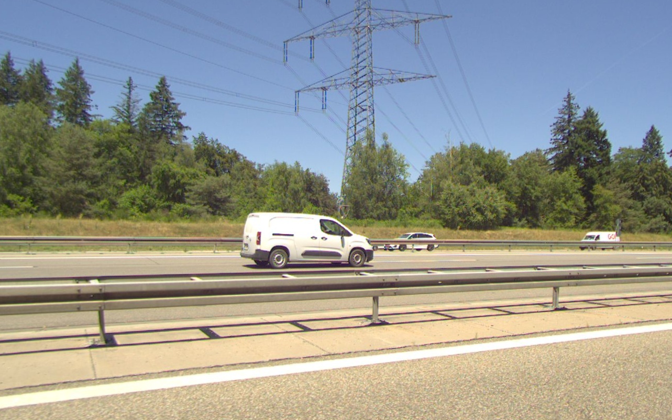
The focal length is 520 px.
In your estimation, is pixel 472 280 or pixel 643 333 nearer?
pixel 643 333

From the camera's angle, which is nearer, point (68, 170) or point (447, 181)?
point (68, 170)

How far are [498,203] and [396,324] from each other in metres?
76.5

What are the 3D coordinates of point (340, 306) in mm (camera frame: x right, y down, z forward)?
(77, 1608, 8929)

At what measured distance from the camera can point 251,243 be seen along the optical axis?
54.3 feet

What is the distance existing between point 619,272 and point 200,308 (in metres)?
8.07

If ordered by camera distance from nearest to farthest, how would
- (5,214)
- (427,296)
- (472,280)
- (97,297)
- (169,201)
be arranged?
1. (97,297)
2. (472,280)
3. (427,296)
4. (5,214)
5. (169,201)

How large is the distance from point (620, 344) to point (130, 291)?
6.16 m

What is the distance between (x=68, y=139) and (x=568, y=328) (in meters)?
69.7

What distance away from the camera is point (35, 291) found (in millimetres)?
5583

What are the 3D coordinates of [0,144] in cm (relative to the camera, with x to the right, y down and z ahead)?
(-3915, -731, 6025)

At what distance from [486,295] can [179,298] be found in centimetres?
692

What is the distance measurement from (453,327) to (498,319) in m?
1.16

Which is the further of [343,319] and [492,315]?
[492,315]

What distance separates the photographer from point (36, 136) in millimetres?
68808

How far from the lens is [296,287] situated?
22.8 ft

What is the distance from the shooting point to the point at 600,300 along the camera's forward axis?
1026 cm

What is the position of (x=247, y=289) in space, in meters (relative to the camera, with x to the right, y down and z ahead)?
(-1.14, 0.98, 6.59)

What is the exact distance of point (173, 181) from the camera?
2952 inches

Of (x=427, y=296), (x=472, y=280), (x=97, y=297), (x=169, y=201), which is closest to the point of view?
(x=97, y=297)

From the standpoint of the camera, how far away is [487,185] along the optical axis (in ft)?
263

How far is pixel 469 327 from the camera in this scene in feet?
24.1

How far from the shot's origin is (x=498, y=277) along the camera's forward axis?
8656 millimetres
